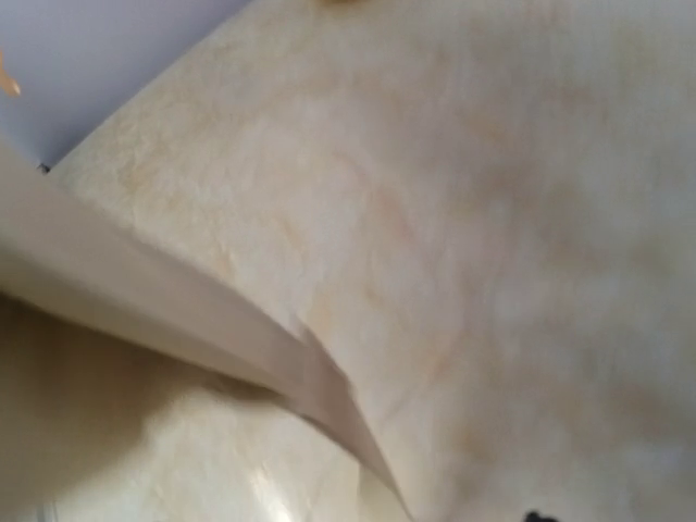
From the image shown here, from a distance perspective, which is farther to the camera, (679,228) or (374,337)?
(374,337)

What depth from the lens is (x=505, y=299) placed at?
26.3 cm

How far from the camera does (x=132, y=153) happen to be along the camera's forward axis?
0.596 meters

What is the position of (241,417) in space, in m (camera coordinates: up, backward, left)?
(-0.086, -0.298, 0.056)

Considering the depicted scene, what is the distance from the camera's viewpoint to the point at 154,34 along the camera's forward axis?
2.366 feet

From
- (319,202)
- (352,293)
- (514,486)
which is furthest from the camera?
(319,202)

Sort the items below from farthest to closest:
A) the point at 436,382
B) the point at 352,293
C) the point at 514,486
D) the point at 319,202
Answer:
1. the point at 319,202
2. the point at 352,293
3. the point at 436,382
4. the point at 514,486

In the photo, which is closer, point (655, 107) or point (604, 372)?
point (604, 372)

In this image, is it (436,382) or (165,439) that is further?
(165,439)

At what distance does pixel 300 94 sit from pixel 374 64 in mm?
73

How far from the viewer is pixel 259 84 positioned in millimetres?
538

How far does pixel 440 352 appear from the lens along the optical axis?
0.263 m

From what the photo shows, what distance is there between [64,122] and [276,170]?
0.478m

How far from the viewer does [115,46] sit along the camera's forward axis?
0.706 meters

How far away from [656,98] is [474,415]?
21.0cm

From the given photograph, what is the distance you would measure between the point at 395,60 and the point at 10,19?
1.744 ft

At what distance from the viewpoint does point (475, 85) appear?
37.2 cm

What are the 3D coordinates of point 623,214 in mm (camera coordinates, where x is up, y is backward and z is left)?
(23, -256, -139)

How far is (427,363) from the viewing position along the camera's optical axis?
0.263 m

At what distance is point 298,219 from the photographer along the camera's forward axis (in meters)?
0.377

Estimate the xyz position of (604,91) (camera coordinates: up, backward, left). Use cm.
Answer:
(10.3, -31.0, -15.9)

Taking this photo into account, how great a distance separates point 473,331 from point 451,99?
0.186m

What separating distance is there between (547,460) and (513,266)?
99mm
